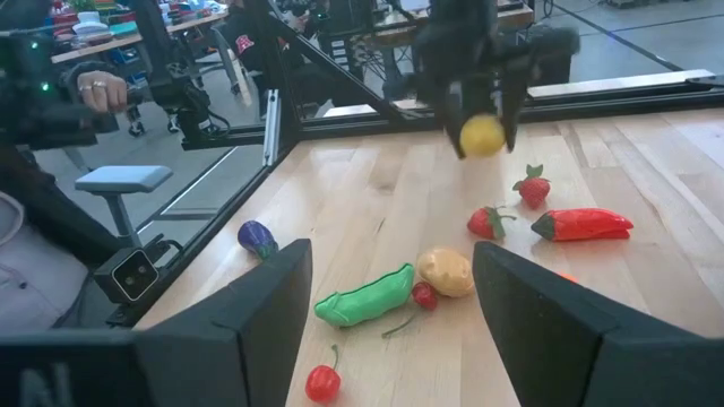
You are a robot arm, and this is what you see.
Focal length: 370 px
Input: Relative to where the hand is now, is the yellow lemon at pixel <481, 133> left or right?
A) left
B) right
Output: B
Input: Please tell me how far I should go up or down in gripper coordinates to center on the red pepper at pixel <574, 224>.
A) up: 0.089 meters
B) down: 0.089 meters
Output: B
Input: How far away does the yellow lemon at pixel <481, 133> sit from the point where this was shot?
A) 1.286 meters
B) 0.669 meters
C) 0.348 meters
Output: C
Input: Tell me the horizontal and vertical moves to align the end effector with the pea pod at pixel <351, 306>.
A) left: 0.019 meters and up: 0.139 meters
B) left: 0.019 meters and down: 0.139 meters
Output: B
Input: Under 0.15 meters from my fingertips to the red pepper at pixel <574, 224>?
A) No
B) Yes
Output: A
